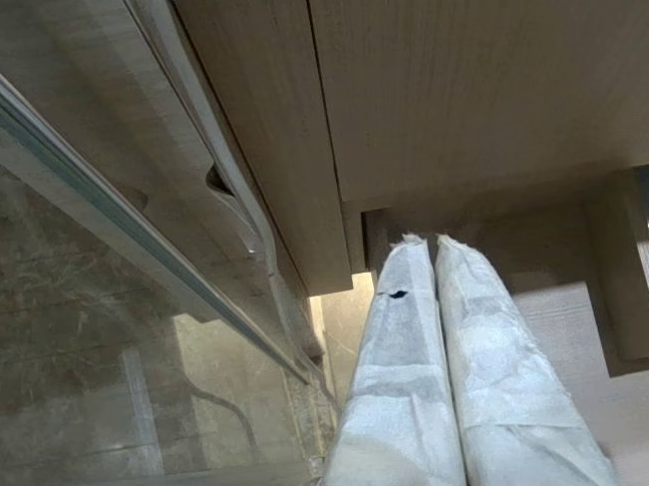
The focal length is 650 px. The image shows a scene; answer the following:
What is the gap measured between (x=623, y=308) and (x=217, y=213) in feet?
1.656

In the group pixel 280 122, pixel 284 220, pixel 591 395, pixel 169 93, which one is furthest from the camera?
pixel 591 395

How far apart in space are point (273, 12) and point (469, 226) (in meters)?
0.527

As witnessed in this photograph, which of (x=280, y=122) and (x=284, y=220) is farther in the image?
(x=284, y=220)

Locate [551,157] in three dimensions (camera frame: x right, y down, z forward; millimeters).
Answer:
(187, -69, 532)

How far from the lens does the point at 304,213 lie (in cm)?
56.8

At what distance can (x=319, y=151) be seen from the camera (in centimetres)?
45.5

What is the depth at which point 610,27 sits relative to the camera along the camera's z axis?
0.360 meters

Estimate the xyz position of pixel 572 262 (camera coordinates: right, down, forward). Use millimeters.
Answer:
(300, 24, 771)

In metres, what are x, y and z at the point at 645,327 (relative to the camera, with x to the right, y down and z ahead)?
(0.336, 0.089, 0.655)

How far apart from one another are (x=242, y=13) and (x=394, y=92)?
12.1 cm

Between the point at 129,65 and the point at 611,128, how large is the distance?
1.244 ft

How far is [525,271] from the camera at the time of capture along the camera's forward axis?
77.2 centimetres

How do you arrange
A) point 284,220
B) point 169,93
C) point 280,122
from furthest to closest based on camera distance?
1. point 284,220
2. point 280,122
3. point 169,93

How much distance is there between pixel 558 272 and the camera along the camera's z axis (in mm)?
768

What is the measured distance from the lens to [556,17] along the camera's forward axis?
13.59 inches

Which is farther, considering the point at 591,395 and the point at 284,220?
the point at 591,395

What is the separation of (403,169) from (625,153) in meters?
0.202

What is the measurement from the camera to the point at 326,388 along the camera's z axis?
3.225 feet

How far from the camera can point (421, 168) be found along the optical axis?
1.682 feet

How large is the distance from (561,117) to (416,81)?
0.139 metres

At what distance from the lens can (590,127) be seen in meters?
0.487
